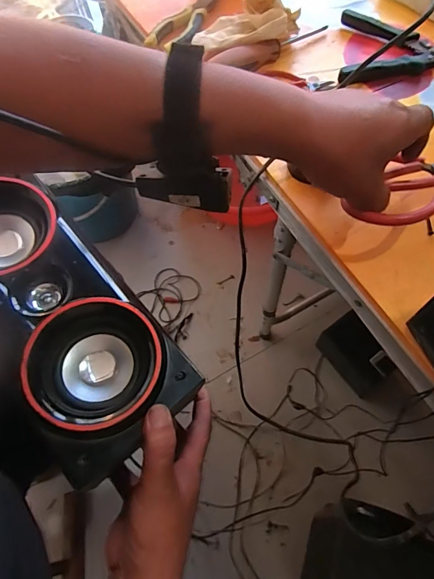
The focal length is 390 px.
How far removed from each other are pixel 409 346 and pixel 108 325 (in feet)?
0.82

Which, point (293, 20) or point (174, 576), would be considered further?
point (293, 20)

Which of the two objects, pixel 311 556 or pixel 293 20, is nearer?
pixel 293 20

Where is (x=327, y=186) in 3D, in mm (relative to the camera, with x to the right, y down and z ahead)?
(82, -77, 279)

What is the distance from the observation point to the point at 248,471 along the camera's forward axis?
29.72 inches

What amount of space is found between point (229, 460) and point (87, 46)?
730 millimetres

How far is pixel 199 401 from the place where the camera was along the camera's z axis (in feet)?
1.27

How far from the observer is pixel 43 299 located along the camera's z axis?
336 mm

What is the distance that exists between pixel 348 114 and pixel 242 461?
0.68m

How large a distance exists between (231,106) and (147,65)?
53mm

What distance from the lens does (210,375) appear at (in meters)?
0.84

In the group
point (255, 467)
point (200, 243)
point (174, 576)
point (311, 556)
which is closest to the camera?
point (174, 576)

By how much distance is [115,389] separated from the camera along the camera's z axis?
32.6 centimetres

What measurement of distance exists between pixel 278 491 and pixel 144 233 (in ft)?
2.20

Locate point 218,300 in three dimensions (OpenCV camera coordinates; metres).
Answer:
(0.006, 0.023, 0.918)

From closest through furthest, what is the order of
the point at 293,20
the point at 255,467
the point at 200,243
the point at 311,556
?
1. the point at 293,20
2. the point at 311,556
3. the point at 255,467
4. the point at 200,243

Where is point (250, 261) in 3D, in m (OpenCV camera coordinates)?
(0.085, -0.071, 0.965)

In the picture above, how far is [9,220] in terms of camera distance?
369 millimetres

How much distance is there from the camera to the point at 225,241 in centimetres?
100.1

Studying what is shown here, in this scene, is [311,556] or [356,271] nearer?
[356,271]

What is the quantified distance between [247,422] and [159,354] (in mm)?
530

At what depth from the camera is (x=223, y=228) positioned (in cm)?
101.5

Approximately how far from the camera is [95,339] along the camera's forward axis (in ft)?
1.11
